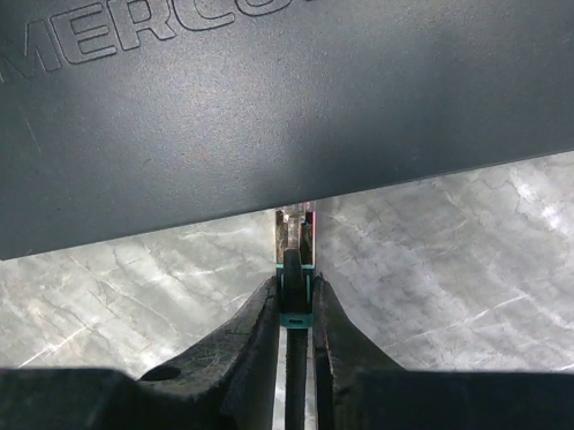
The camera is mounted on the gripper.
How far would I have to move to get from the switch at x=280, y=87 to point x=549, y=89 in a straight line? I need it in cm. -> 6 centimeters.
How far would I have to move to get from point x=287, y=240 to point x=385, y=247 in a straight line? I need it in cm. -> 3 centimeters.
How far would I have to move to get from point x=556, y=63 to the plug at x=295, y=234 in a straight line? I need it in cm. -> 8 centimeters.
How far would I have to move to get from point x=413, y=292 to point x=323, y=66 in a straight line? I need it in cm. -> 8 centimeters.
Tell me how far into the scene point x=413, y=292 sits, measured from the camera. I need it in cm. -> 14 centimeters.
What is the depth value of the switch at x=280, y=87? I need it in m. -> 0.11 meters.
